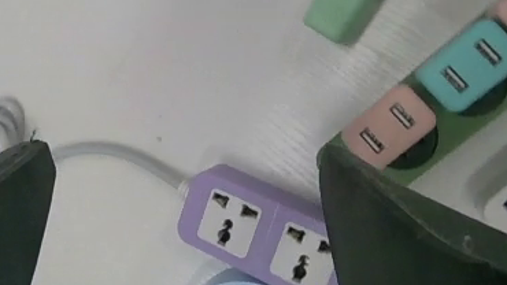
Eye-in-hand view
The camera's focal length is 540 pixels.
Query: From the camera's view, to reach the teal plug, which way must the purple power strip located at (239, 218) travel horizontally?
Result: right
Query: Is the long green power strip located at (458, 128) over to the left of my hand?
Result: no
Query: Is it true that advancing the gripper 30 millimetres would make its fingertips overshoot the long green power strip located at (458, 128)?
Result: no
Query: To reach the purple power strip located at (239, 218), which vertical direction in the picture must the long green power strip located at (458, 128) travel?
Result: down
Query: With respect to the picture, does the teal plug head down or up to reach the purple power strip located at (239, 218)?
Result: down
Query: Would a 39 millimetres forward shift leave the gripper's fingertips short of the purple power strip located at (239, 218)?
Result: yes
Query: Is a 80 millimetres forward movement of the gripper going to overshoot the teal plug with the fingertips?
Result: no
